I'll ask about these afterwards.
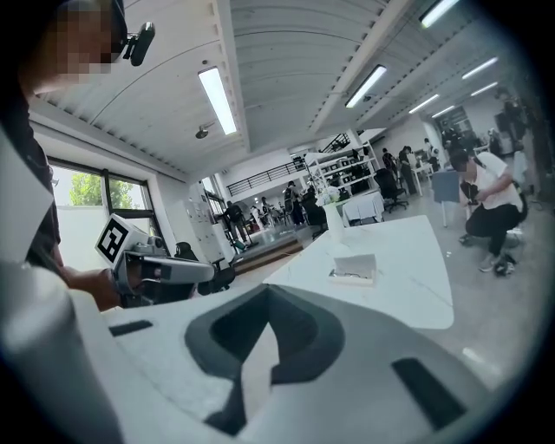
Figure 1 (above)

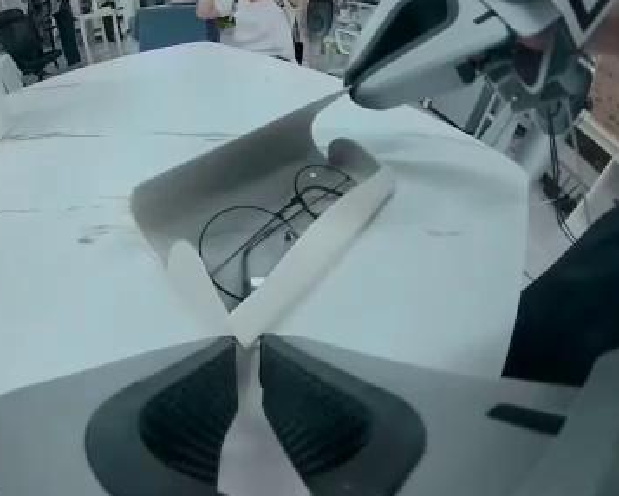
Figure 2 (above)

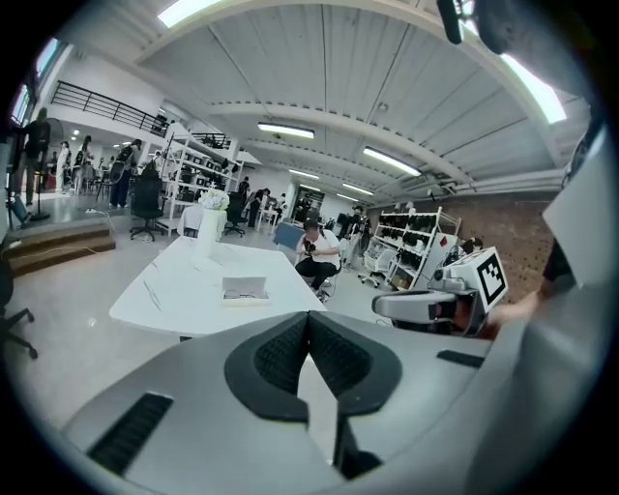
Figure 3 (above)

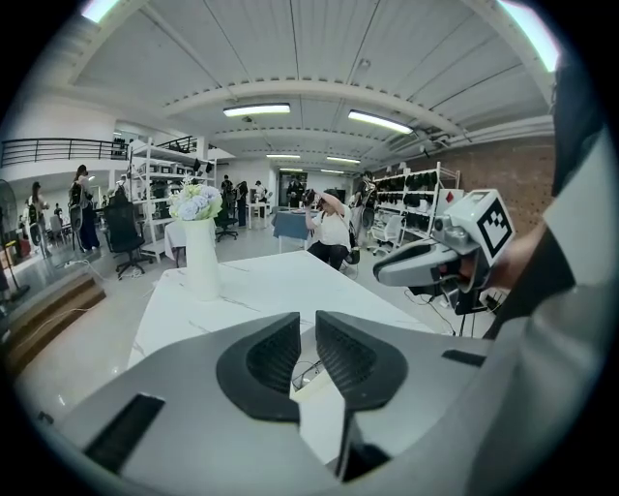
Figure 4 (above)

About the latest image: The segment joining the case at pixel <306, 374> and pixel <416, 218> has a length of eleven feet.
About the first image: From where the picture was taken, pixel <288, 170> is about fifteen feet away.
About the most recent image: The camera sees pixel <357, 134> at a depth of eleven feet.
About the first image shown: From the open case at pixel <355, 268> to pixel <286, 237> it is ten feet.
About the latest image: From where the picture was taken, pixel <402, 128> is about six feet away.
